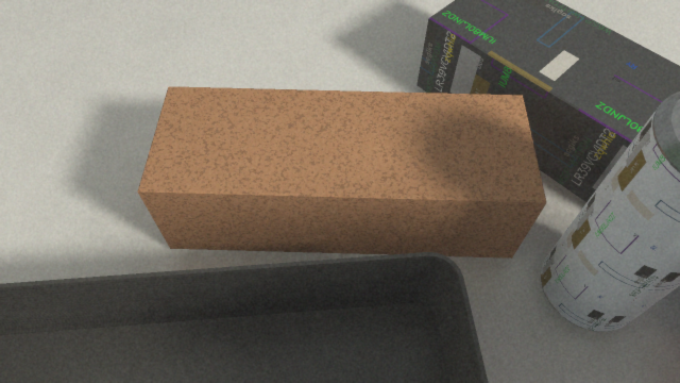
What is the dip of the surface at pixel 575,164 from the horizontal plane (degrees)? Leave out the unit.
90
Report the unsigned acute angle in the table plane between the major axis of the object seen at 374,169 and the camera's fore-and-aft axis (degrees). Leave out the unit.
89
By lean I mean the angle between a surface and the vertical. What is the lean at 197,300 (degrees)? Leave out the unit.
0
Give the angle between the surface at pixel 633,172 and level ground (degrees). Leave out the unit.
90
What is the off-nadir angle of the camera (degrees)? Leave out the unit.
34
